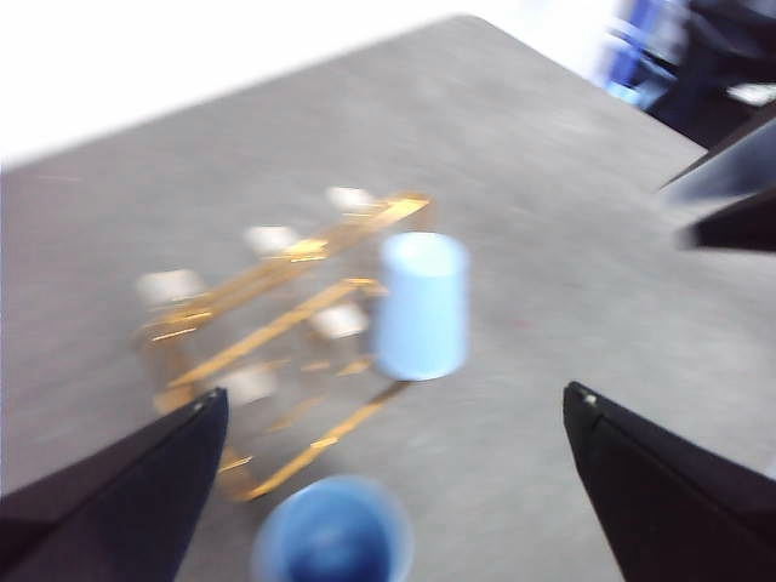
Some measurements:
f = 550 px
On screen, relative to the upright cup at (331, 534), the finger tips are higher.
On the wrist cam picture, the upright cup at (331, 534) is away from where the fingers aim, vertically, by 8.8 inches down.
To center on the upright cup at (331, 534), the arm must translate left.
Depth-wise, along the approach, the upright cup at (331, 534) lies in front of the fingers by 7.4 inches.
